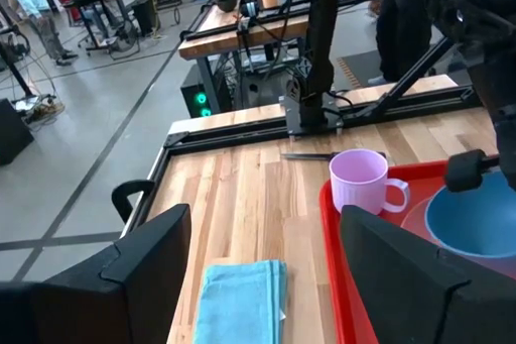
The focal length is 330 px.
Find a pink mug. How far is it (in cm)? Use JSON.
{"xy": [358, 166], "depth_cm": 55.5}
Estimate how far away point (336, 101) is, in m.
0.84
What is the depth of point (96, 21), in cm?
545.5
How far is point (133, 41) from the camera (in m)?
5.68
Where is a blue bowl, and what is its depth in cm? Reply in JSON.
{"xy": [488, 222], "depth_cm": 44.9}
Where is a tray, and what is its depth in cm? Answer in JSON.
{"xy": [423, 176], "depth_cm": 58.6}
